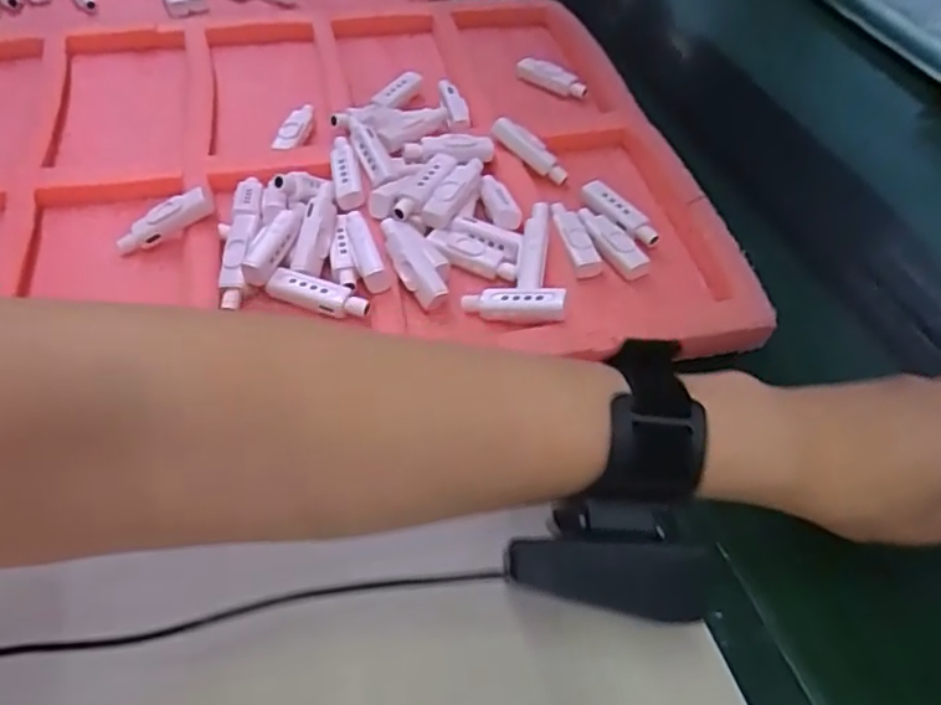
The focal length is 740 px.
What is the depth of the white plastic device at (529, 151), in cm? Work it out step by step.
Edges: (495, 121), (566, 178)
True size ≈ 5.8 cm
Apparent size = √((566 − 495)² + (178 − 121)²) = 91 px
Distance = focal length × true size ÷ apparent size = 740 × 5.8 ÷ 91 = 47.2 cm
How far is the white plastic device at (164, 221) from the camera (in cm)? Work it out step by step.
Edges: (116, 245), (212, 197)
True size ≈ 6.0 cm
Apparent size = √((212 − 116)² + (245 − 197)²) = 107 px
Distance = focal length × true size ÷ apparent size = 740 × 6.0 ÷ 107 = 41.5 cm
